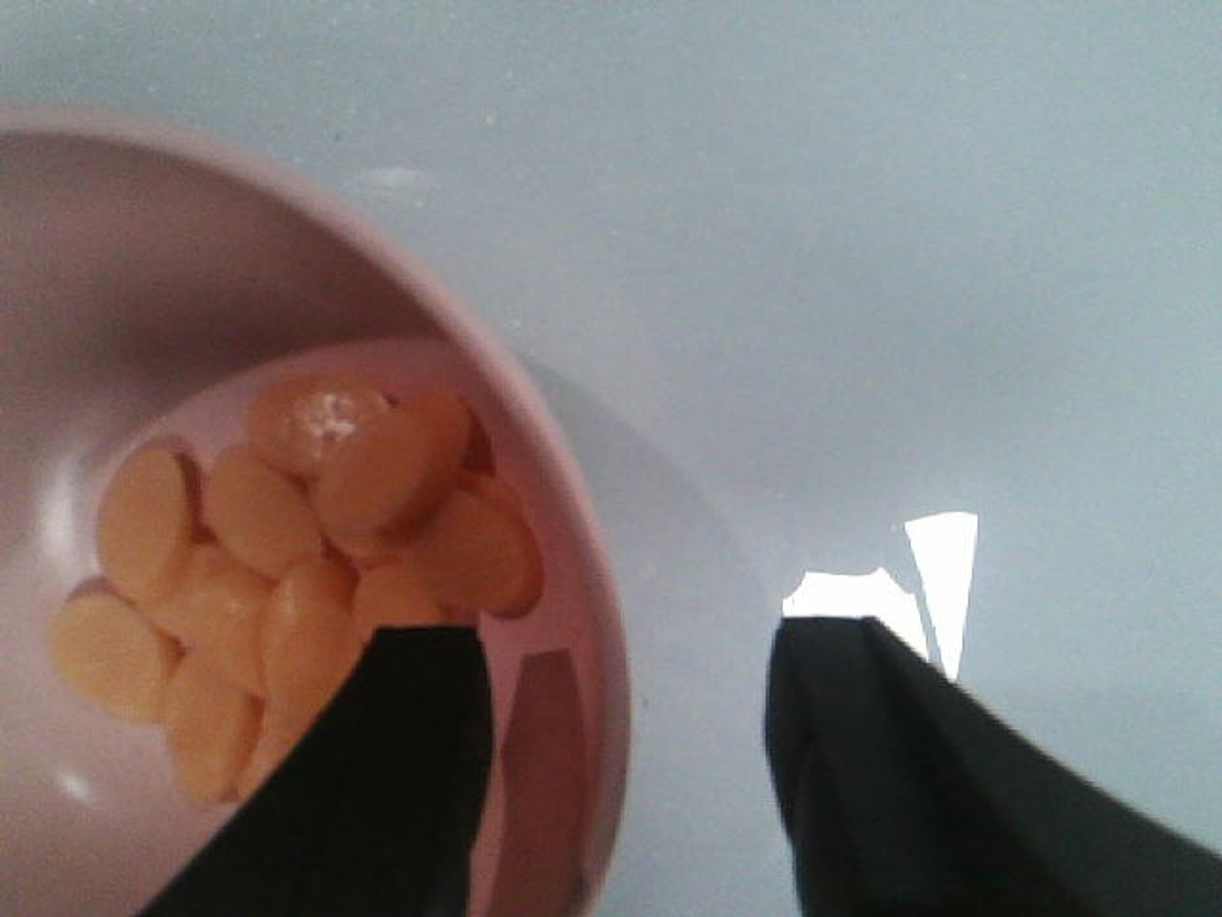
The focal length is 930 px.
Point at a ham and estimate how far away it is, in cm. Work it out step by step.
Pixel: (287, 554)
Edge pixels: (213, 470), (300, 558)
Span in pixels = sqrt((300 - 213)**2 + (558 - 470)**2) = 124 px
Actual span ~ 2.1 cm
Depth = focal length * actual span / span in pixels = 930 * 2.1 / 124 = 15.8 cm
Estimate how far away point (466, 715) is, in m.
0.097
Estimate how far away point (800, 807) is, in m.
0.103
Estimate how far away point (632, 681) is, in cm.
17.4
